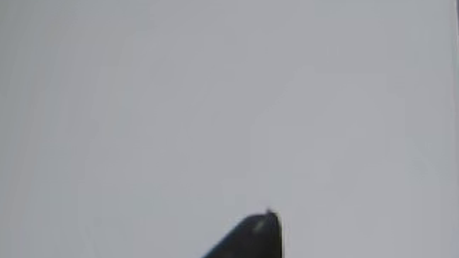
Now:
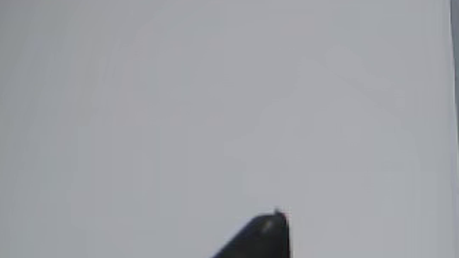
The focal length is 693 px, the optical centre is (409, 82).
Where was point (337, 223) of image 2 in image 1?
[344, 212]
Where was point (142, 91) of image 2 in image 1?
[146, 78]
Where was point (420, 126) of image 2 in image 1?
[426, 113]
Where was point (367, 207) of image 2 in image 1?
[374, 196]
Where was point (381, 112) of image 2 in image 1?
[387, 99]
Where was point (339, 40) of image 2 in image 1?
[344, 25]
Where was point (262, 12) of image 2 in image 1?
out of view
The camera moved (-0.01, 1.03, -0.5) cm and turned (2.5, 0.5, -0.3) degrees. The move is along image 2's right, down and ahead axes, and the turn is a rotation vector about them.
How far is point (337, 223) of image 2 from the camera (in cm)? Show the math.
Match in image 1: (344, 212)
Lens distortion: small
Without the rotation = (344, 212) rotated by (-2.5, -0.5, 0.3) degrees = (336, 243)
Shift in y = 243 - 223 = 20 px
Pixels from centre = 243 - 82 = 161 px
Depth = (focal length * move down - pixels from centre * move ahead) / shift = (693 * 1.03 - 161 * (-0.5)) / 20 = (713.79 - (-80.5)) / 20 = 794.29 / 20 = 39.7 cm
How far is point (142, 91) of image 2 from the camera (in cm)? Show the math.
Match in image 1: (146, 78)
Lens distortion: small
Without the rotation = (146, 78) rotated by (-2.5, -0.5, 0.3) degrees = (139, 107)
Shift in y = 107 - 91 = 16 px
Pixels from centre = 107 - 82 = 25 px
Depth = (focal length * move down - pixels from centre * move ahead) / shift = (693 * 1.03 - 25 * (-0.5)) / 16 = (713.79 - (-12.5)) / 16 = 726.29 / 16 = 45.4 cm
